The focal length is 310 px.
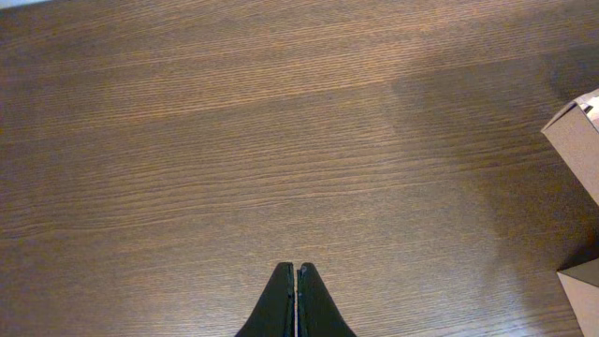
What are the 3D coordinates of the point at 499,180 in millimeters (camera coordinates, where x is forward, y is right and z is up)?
(284, 187, -10)

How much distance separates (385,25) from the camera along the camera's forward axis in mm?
299

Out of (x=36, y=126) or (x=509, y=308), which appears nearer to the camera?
(x=509, y=308)

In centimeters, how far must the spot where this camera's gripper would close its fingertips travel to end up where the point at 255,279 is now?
21.8

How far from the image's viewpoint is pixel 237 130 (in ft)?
0.999

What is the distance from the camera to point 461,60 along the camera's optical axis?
0.956 feet

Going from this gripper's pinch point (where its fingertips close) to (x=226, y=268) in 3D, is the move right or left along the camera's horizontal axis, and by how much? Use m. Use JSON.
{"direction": "left", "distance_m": 0.071}

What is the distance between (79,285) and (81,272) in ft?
0.042

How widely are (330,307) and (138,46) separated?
0.346m

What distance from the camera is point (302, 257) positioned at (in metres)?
0.294

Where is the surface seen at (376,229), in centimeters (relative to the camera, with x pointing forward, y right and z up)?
(29.0, 7.3, -5.8)

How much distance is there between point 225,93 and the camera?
0.307 metres

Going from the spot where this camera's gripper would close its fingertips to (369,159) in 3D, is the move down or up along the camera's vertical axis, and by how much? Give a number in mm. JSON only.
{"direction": "up", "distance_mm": 43}

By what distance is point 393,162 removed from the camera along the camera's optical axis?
0.292 m

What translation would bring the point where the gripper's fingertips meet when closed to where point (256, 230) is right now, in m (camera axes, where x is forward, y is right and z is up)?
(0.203, -0.042, -0.026)

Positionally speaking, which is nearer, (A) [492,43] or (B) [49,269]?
(A) [492,43]

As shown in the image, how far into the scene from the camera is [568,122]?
0.670 feet

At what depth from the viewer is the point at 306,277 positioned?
3.16 inches

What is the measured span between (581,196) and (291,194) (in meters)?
0.269

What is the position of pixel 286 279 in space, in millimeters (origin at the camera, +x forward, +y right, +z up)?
(79, -4, -29)

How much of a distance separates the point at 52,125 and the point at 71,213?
96mm

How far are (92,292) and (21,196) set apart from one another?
5.03 inches

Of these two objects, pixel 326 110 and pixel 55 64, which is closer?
pixel 326 110

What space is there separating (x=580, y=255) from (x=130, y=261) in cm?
43.0

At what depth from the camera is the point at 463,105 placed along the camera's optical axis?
28.9 cm
